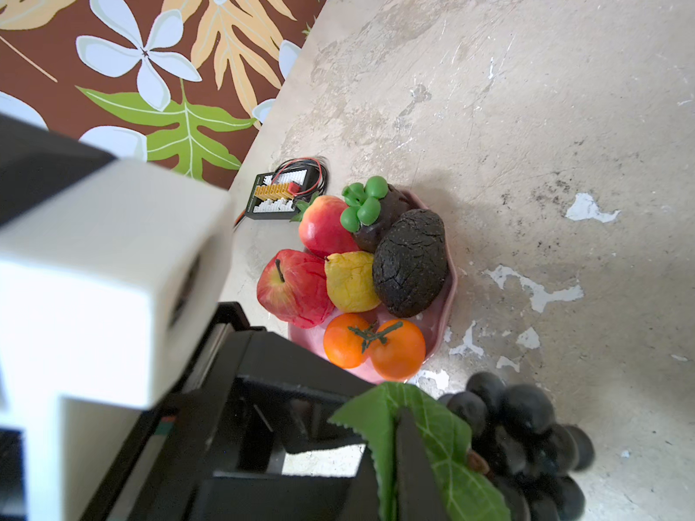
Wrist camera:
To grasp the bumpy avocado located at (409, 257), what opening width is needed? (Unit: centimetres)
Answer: The bumpy avocado located at (409, 257): about 5.7 centimetres.
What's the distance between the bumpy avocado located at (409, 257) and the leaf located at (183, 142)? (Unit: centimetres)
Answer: It comes to 53.6 centimetres.
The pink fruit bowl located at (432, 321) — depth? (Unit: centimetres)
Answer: The pink fruit bowl located at (432, 321) sits about 24.3 centimetres away.
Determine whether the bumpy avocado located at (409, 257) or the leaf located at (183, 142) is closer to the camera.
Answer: The bumpy avocado is closest.
